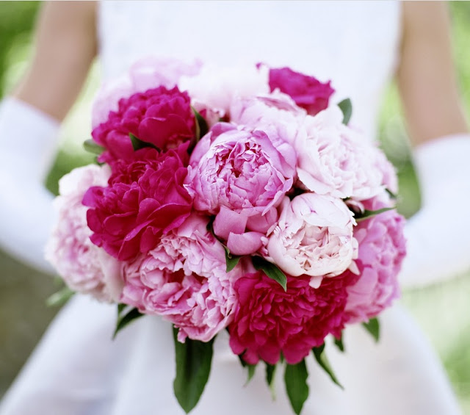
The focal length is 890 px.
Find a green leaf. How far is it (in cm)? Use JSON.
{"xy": [191, 370], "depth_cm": 71.4}
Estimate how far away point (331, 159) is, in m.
0.679
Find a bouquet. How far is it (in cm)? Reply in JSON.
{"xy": [232, 217], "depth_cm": 65.9}
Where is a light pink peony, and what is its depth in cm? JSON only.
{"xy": [78, 242], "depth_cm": 73.5}
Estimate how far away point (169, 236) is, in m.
0.672
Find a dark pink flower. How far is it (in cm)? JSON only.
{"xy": [286, 316], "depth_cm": 67.3}
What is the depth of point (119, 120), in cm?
71.7
